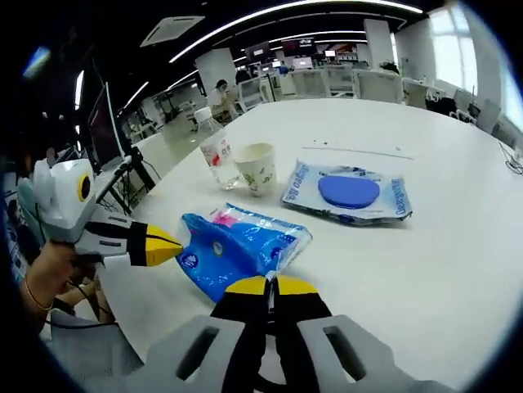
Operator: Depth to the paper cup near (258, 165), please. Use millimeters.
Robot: Approx. 277 mm
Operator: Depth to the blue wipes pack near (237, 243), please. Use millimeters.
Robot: Approx. 152 mm
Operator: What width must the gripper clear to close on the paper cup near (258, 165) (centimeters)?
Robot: Approx. 6.0 cm
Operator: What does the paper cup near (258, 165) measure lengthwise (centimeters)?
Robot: Approx. 9.7 cm
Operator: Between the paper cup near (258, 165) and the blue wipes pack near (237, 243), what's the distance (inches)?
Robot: Approx. 6.2 in
